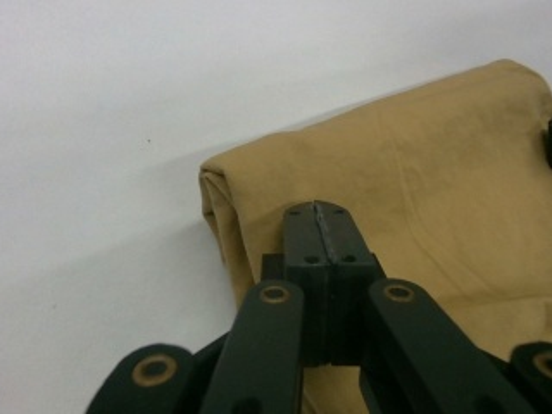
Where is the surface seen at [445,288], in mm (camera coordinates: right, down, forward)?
(52, 25, 114)

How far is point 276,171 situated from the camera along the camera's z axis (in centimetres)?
9.7

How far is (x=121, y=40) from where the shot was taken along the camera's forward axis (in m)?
0.154

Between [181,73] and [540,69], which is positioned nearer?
[181,73]

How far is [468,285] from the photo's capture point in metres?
0.117

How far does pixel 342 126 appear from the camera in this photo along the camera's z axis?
0.377 ft

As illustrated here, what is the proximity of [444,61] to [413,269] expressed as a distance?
142 millimetres

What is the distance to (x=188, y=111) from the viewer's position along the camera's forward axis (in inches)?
5.85

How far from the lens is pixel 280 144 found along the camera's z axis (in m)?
0.100

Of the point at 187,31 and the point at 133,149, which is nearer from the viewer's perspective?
the point at 133,149

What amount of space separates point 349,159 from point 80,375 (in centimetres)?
9.7

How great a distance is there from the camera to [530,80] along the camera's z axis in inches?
6.55

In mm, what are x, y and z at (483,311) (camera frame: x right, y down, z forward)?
(64, 32, 113)

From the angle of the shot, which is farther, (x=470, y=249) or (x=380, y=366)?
(x=470, y=249)

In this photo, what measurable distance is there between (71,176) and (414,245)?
116mm

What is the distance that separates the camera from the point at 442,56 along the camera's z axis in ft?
0.670

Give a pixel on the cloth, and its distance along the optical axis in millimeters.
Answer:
(452, 207), 132 millimeters

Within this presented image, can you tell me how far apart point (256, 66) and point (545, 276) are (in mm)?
141
